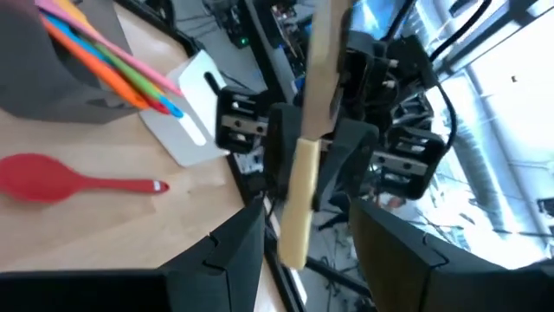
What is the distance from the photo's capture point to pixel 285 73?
1085mm

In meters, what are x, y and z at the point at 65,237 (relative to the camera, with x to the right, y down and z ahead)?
(-0.186, 0.069, 0.242)

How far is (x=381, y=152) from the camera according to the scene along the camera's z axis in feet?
0.759

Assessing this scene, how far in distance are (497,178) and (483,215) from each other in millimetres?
525

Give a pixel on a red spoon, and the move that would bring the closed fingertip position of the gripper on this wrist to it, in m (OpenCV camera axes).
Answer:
(79, 177), offset (-0.199, -0.002, 0.152)

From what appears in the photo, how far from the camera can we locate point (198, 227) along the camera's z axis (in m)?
0.434

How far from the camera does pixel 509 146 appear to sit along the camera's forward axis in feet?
11.758

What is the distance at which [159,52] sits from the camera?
0.529 meters

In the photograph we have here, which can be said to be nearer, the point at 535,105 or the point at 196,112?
the point at 196,112

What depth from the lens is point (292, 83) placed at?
1.118m

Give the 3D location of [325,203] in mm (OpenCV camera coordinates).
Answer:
(26, 25, 160)

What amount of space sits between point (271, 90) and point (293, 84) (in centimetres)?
17.6

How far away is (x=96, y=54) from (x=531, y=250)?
4.819 meters

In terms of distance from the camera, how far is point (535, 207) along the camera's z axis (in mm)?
3477

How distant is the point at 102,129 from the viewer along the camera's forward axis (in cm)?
32.8

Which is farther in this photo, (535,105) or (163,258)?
(535,105)

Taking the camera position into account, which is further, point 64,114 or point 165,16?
point 165,16

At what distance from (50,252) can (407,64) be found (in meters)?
0.346
